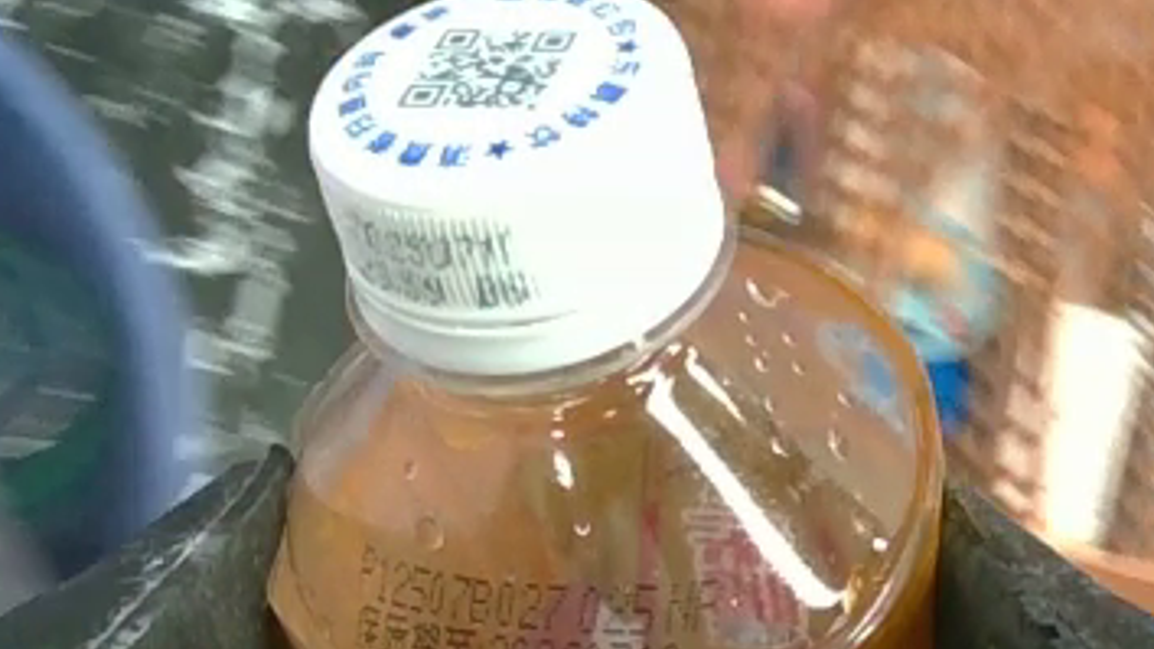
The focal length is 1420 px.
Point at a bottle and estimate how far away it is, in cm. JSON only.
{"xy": [601, 578], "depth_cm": 11.4}
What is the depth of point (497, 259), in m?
0.103
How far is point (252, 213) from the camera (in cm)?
57.2
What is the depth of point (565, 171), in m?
0.100
